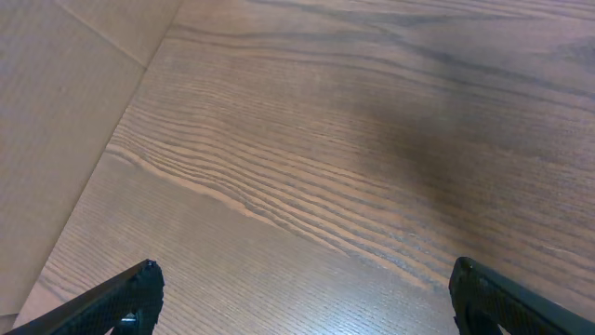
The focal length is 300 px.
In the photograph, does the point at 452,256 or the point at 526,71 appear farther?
the point at 526,71

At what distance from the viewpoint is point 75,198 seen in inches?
16.45

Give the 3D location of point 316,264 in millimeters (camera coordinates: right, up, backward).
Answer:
(17, -95, -297)

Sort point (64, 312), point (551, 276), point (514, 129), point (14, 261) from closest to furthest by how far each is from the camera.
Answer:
point (64, 312) → point (551, 276) → point (514, 129) → point (14, 261)

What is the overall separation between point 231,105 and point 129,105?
17.6 cm

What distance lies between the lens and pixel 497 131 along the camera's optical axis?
28.3cm

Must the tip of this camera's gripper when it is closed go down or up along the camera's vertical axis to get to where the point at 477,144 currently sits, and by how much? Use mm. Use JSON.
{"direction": "up", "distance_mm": 56}

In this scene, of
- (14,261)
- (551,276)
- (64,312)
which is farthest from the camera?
(14,261)

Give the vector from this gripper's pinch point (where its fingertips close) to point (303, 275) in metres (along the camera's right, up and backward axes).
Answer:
(0.005, -0.073, -0.202)

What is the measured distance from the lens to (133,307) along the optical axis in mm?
80

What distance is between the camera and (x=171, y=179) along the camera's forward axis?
0.382 m

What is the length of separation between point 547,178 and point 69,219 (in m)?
0.562

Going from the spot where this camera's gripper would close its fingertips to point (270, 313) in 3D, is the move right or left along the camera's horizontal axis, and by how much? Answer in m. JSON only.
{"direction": "left", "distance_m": 0.028}

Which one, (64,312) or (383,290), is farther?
(383,290)

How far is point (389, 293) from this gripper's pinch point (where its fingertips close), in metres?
0.208

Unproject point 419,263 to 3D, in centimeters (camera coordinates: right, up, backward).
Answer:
(10.8, -8.6, -27.0)

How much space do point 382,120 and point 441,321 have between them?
195 mm

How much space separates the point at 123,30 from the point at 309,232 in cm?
37.5

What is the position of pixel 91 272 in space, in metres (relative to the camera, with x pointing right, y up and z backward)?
(-0.263, -0.132, -0.378)

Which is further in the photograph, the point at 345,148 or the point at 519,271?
the point at 345,148

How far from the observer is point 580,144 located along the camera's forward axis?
26.0cm

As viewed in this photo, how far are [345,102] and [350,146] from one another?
0.175ft

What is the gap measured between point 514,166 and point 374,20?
8.83 inches

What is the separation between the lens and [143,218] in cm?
37.7

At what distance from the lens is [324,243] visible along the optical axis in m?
0.300

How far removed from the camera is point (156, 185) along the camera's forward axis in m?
0.386

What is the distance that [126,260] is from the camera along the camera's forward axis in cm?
36.6
